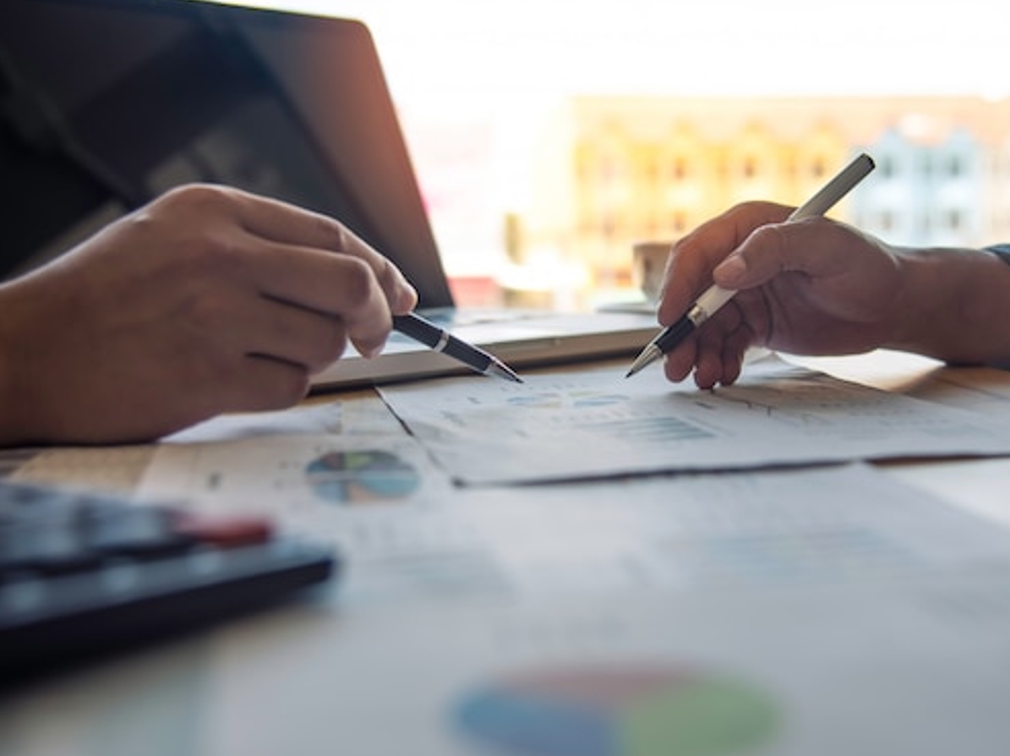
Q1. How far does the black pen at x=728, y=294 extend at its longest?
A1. 0.147 meters

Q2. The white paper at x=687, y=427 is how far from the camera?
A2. 0.561 meters

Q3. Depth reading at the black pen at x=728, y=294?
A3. 0.663 meters

